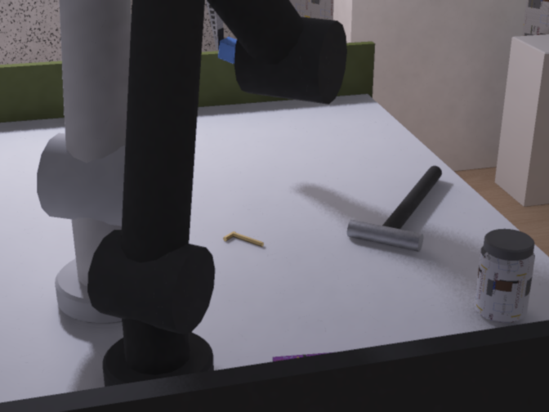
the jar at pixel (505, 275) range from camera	1.05 meters
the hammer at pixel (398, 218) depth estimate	1.30 meters
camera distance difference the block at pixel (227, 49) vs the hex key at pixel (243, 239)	0.21 meters
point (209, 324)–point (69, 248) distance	0.30 meters
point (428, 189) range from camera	1.41 meters
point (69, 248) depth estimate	1.26 meters
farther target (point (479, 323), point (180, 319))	point (479, 323)
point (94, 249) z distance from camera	1.07 meters
